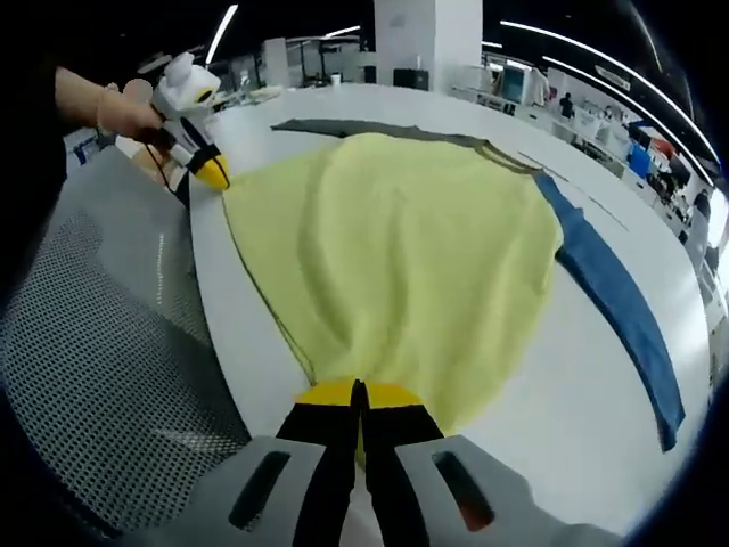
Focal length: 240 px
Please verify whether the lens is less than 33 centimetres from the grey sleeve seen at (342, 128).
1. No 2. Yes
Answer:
1.
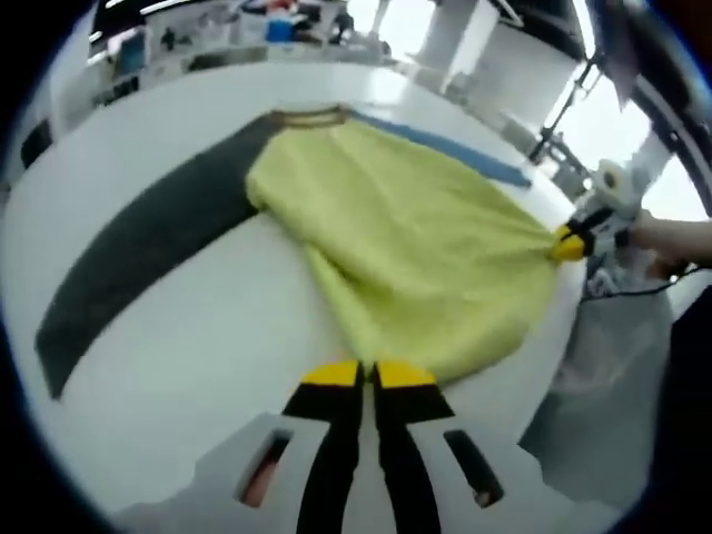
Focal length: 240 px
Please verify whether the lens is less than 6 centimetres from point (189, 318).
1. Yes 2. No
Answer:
2.
